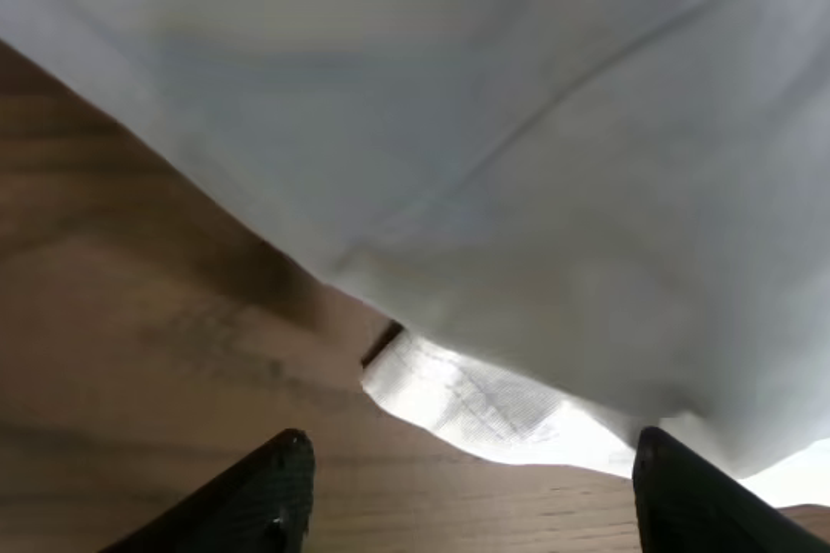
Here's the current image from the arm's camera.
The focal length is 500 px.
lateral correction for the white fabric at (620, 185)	right
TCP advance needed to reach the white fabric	0.031 m
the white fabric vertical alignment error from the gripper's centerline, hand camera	0.044 m up
